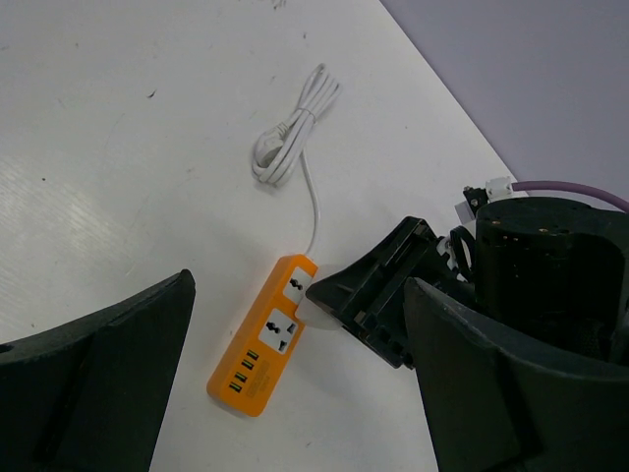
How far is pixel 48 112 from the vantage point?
0.315 meters

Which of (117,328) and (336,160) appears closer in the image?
(117,328)

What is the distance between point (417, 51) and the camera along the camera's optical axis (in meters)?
0.612

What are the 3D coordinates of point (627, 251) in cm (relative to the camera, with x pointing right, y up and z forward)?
(13.0, -0.5, 15.7)

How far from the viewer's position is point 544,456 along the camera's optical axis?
0.064 m

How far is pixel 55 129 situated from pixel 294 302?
258 mm

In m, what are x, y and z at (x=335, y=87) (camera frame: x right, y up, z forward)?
(0.027, 0.182, 0.461)

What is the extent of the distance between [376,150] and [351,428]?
351mm

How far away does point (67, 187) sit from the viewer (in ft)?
1.034

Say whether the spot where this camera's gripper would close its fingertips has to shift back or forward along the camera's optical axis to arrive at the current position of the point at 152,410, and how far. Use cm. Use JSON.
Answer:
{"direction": "back", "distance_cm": 3.5}

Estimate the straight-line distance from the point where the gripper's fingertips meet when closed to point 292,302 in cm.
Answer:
23.8

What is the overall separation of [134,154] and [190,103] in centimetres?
8.0

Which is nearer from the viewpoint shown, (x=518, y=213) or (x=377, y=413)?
(x=518, y=213)

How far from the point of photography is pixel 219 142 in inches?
15.65

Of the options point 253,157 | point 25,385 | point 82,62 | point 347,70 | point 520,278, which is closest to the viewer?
point 25,385

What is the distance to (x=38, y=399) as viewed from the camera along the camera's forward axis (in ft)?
0.220

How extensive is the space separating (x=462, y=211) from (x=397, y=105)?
0.297m

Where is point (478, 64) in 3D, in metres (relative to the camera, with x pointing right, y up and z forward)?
(0.259, 0.274, 0.599)

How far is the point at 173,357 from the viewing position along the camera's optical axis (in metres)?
0.130

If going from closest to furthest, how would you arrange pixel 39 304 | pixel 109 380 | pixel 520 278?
1. pixel 109 380
2. pixel 520 278
3. pixel 39 304

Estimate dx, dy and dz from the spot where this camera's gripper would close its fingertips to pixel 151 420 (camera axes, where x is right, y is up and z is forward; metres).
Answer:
(-0.042, -0.037, -0.035)

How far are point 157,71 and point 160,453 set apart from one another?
35.0 cm

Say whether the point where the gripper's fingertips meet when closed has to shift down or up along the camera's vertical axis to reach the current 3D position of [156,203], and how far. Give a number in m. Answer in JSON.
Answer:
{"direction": "up", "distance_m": 0.050}

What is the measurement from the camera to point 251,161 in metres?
0.415

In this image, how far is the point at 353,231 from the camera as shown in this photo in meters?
0.483

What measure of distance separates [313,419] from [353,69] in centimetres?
44.4
